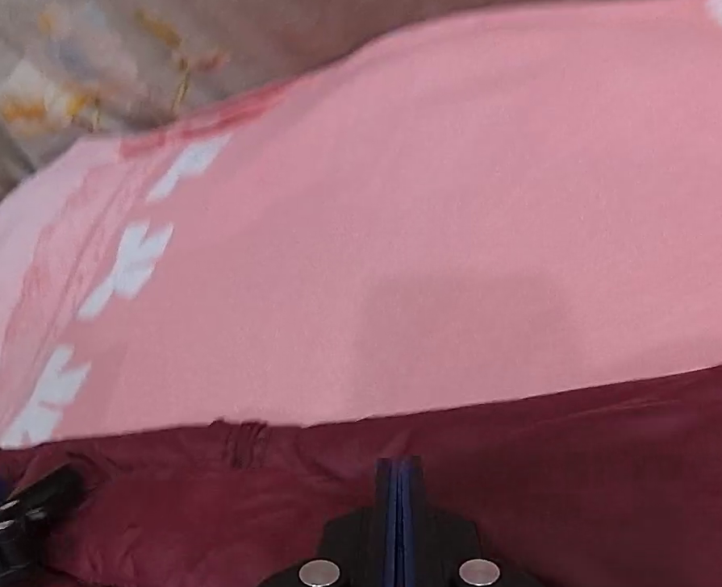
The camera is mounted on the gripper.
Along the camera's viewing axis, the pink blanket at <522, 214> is 24.0cm out.
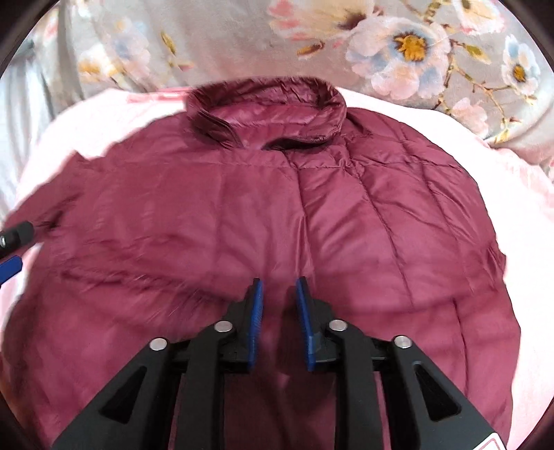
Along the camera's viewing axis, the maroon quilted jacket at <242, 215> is 15.8cm out.
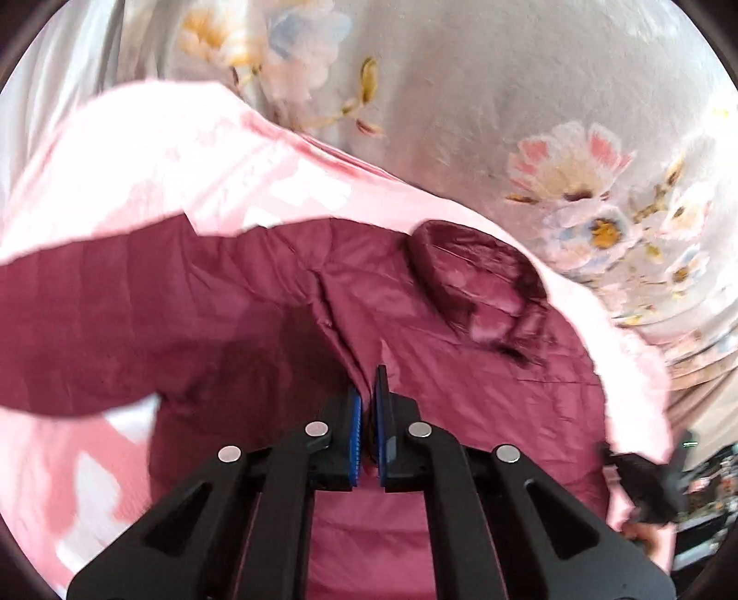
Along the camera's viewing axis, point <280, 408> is 17.8cm out.
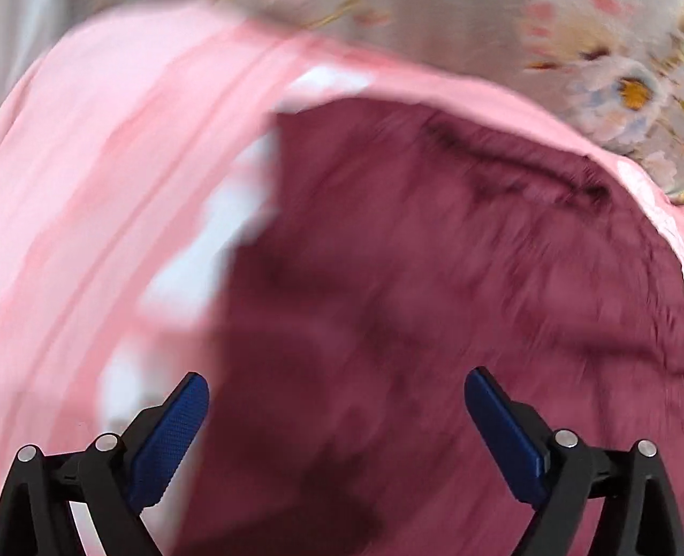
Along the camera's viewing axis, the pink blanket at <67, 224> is 19.6cm out.
